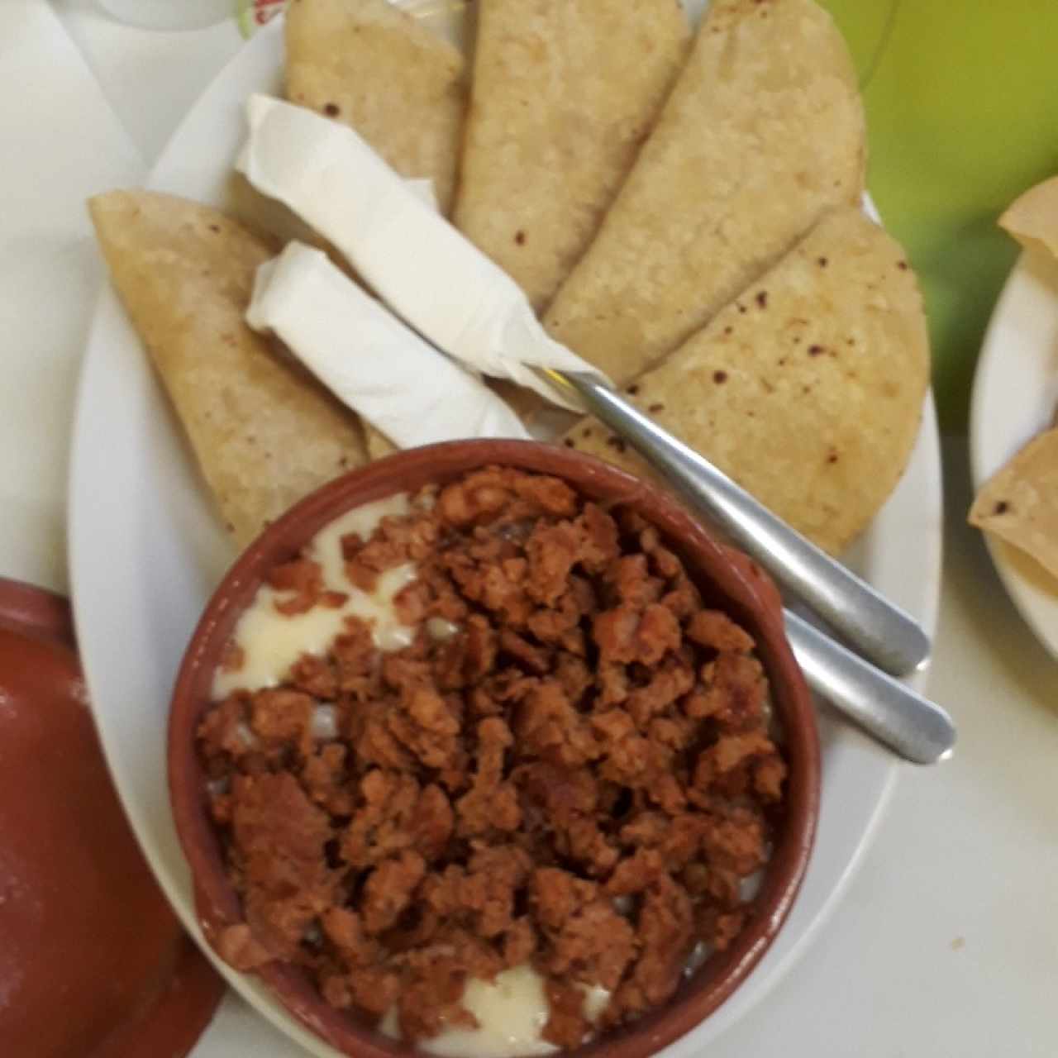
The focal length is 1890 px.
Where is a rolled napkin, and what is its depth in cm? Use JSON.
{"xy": [399, 245], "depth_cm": 43.8}
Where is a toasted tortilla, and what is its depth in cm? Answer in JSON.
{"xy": [801, 382], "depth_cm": 44.0}
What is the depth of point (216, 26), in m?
0.509
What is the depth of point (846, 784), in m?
0.424
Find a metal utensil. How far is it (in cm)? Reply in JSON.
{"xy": [764, 535], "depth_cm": 43.0}
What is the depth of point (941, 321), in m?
0.501
